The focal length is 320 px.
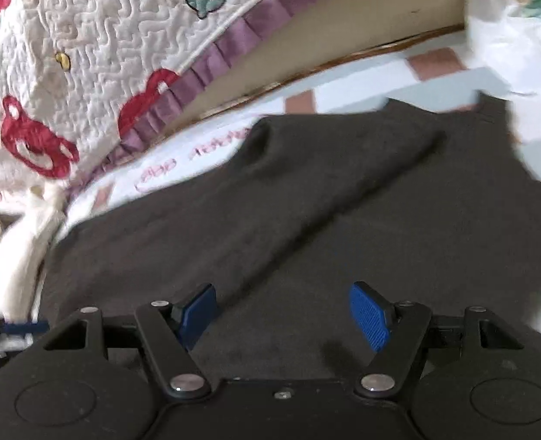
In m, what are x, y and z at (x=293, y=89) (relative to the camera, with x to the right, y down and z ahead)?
(0.032, -0.189, 0.447)

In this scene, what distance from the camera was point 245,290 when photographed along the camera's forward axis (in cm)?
28.7

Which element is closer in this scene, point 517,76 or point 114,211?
point 517,76

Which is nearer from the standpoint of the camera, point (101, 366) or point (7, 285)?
point (101, 366)

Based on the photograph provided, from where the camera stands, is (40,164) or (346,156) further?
(40,164)

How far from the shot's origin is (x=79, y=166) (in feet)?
2.095

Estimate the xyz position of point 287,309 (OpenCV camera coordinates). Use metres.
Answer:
(0.014, 0.073, 0.261)

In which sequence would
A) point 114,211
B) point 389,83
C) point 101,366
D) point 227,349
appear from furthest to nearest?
1. point 114,211
2. point 389,83
3. point 227,349
4. point 101,366

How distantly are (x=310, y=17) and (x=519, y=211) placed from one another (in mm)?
354

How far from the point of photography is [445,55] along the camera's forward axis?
1.117ft

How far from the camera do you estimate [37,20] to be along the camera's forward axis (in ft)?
1.182

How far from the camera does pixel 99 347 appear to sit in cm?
6.7

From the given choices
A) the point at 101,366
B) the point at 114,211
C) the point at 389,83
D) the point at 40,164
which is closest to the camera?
the point at 101,366

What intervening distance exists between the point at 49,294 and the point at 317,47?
0.610 meters

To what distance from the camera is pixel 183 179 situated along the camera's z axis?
0.426 metres

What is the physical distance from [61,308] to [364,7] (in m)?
0.641

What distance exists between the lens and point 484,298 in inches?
7.22

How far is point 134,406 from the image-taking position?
5.0 cm

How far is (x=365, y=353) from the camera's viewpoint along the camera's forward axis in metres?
0.214

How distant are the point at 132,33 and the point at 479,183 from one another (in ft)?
1.601

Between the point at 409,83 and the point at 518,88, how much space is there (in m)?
0.135

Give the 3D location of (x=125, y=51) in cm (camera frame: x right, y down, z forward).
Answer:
(-22.9, -26.3, 42.6)

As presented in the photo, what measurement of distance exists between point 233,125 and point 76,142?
1.209ft
